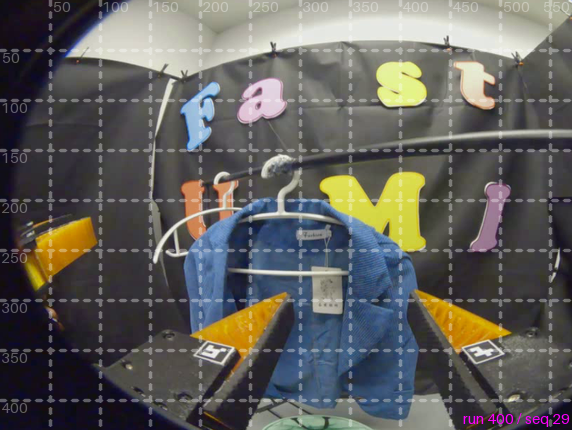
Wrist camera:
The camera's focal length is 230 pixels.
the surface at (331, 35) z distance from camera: 0.73 m.
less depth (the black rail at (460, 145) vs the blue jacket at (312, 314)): The black rail.
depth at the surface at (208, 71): 0.87 m.
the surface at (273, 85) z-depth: 0.78 m.
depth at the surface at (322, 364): 0.33 m.
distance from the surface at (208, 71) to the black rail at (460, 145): 1.18 m.
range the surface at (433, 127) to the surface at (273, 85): 0.65 m.
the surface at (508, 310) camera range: 0.52 m.
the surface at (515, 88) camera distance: 0.45 m.
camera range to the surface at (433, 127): 0.61 m.
